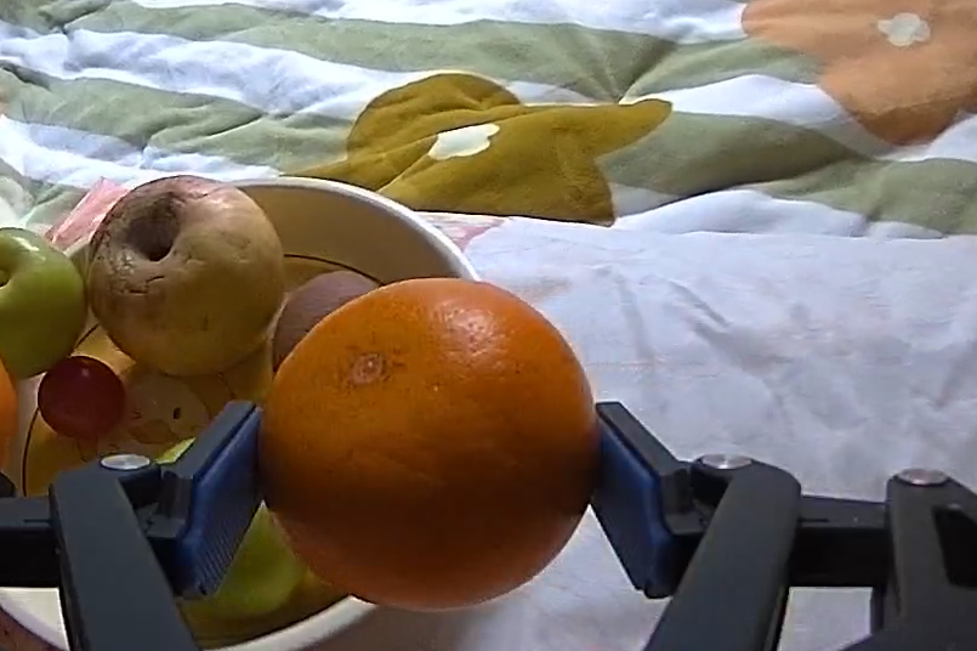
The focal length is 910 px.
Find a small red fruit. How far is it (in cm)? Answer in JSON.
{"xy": [79, 398], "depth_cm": 30.8}
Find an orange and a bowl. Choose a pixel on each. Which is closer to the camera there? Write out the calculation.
Orange: pixel (430, 420), depth ~ 11.6 cm
Bowl: pixel (329, 222), depth ~ 34.9 cm
Depths: 11.6 < 34.9
Closer to the camera: orange
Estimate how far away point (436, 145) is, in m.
0.680
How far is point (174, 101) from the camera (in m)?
0.813
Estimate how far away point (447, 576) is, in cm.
11.7
